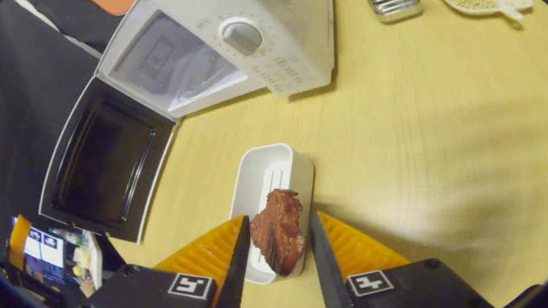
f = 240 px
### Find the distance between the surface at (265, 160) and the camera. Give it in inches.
10.3 inches

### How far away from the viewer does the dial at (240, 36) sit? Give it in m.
0.190 meters

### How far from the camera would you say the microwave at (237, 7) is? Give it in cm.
16.2 centimeters

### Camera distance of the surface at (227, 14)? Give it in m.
0.169 meters

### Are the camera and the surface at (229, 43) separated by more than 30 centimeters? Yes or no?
no

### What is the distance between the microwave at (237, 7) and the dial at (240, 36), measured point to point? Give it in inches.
1.4 inches

